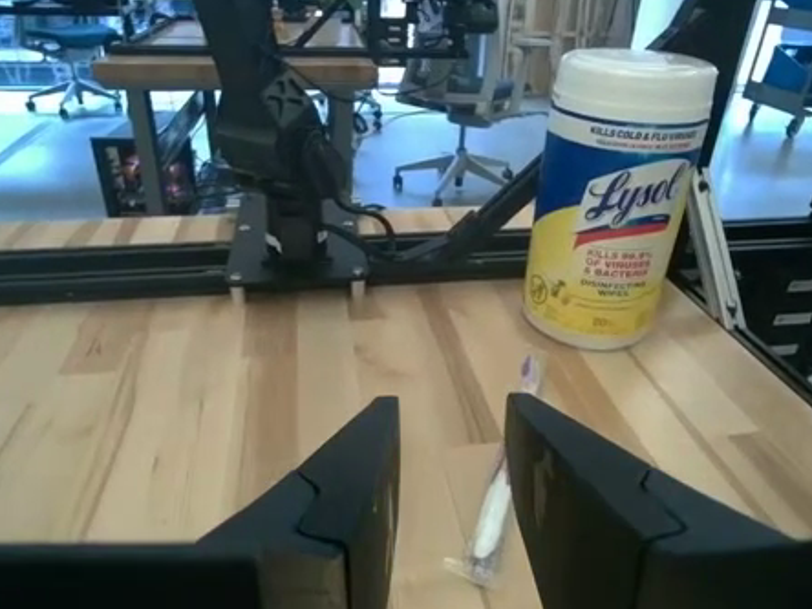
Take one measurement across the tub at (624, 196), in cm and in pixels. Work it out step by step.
Actual size ≈ 10.3 cm
Opposite edges: (538, 187), (682, 209)
Size in pixels = sqrt((682 - 538)^2 + (209 - 187)^2) = 146 px
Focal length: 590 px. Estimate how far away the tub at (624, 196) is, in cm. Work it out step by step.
Depth = focal length * actual size / size in pixels = 590 * 10.3 / 146 = 41.6 cm
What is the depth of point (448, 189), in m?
2.983
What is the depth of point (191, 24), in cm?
215.3
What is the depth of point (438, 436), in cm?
38.7
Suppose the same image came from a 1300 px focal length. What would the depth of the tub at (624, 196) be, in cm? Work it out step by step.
Depth = focal length * actual size / size in pixels = 1300 * 10.3 / 146 = 91.7 cm
